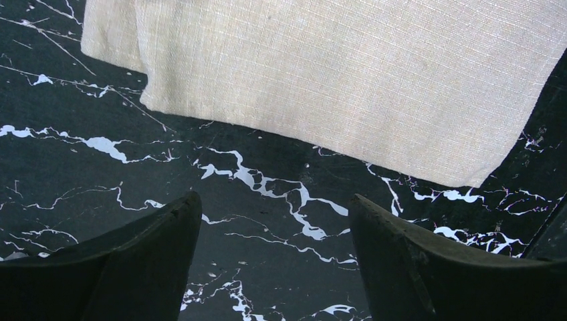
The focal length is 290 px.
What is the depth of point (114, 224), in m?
0.22
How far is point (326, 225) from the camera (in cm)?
22.7
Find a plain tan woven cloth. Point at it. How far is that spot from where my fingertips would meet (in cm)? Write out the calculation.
Where the fingertips would meet: at (273, 197), depth ≈ 14.9 cm
Plain tan woven cloth: at (400, 81), depth ≈ 18.4 cm
Forward = object depth - fingertip depth = 18.4 - 14.9 = 3.5 cm
Right of the fingertips ≈ 8.1 cm
Down from the fingertips ≈ -7.0 cm
Total distance = √(forward² + right² + down²) = √(3.5² + 8.1² + (-7.0)²) = 11.3 cm
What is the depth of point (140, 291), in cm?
8.4
